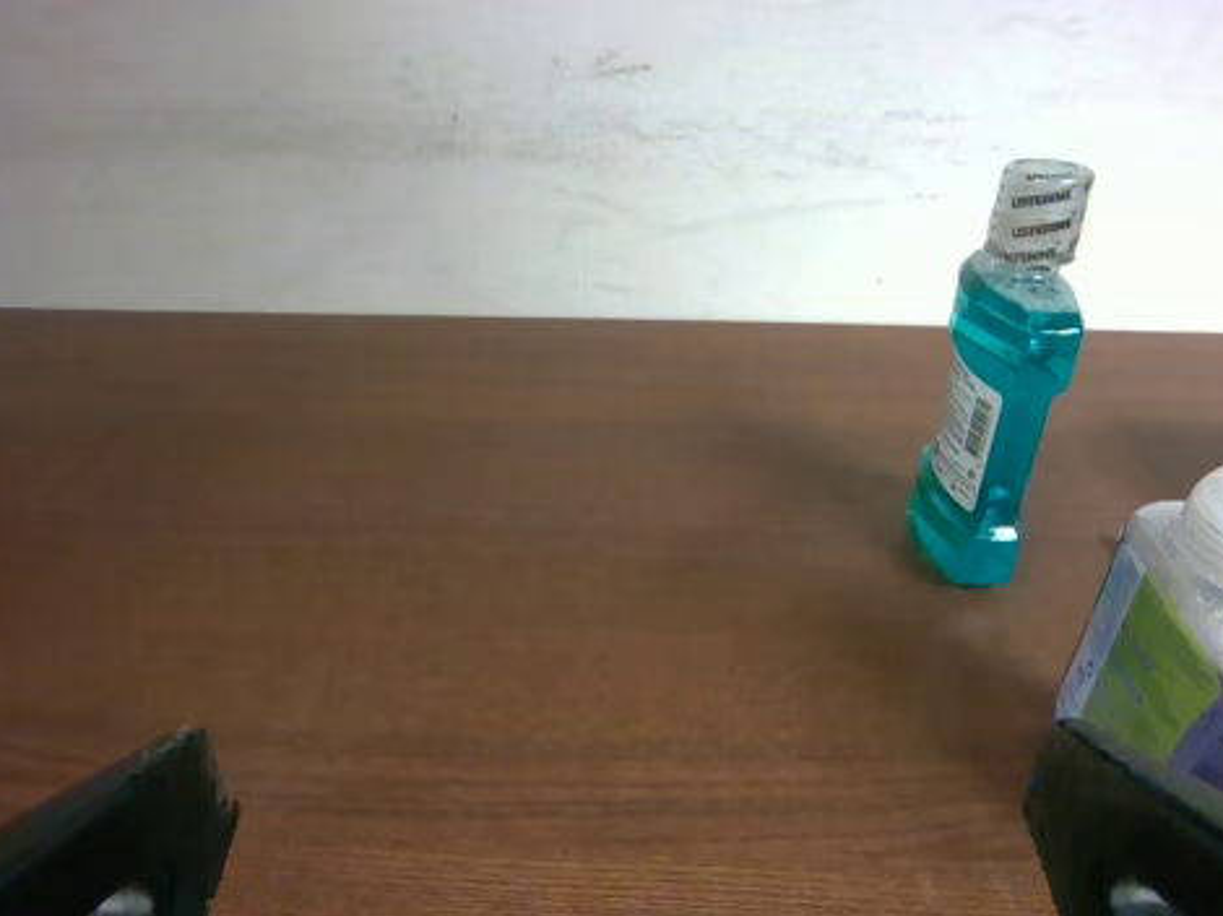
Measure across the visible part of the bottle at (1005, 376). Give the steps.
True size ≈ 17.6 cm
Endpoints: (961, 584), (1051, 162)
Size in pixels = sqrt((1051 - 961)^2 + (584 - 162)^2) = 431 px
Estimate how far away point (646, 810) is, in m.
0.286
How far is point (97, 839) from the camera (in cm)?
7.4
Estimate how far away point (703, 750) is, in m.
0.307
